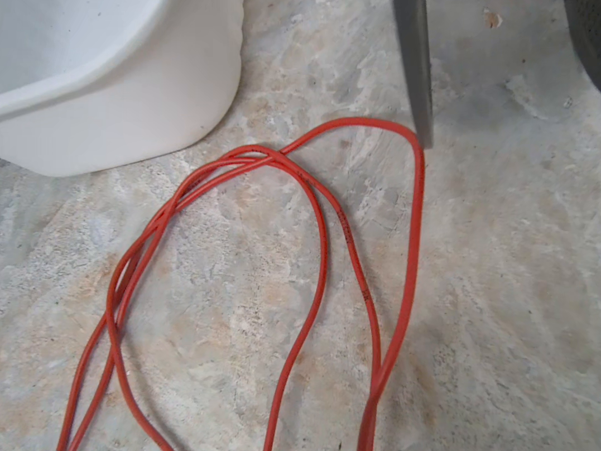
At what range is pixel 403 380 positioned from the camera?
13.4 cm

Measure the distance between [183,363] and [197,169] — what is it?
8.6 centimetres

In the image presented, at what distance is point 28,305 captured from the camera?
0.728 feet

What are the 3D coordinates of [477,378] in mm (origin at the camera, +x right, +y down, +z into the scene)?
(64, 52, 124)

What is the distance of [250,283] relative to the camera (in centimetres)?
17.4

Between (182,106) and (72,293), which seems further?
(72,293)

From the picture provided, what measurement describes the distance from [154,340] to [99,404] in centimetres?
3.7

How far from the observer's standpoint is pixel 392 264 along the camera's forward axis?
15.1 centimetres

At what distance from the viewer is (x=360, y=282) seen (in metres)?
0.15

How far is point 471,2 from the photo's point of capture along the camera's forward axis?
0.18 metres

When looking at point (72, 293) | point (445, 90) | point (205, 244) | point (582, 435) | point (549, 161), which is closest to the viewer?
point (582, 435)

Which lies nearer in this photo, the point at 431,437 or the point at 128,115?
the point at 431,437

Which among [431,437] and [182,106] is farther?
[182,106]

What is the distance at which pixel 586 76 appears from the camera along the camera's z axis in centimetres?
14.6

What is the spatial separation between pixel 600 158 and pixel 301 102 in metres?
0.14

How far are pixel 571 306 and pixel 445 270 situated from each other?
0.150 feet

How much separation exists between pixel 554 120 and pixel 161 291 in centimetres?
19.0

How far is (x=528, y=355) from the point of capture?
0.12 meters

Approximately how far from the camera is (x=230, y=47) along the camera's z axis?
0.20 metres

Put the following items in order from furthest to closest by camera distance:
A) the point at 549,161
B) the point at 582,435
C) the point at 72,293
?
1. the point at 72,293
2. the point at 549,161
3. the point at 582,435

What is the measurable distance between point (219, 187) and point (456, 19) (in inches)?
5.43

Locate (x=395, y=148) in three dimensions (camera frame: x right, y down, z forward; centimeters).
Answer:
(4.4, -3.2, 16.9)

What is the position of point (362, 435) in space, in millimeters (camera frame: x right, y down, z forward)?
(23, 73, 131)
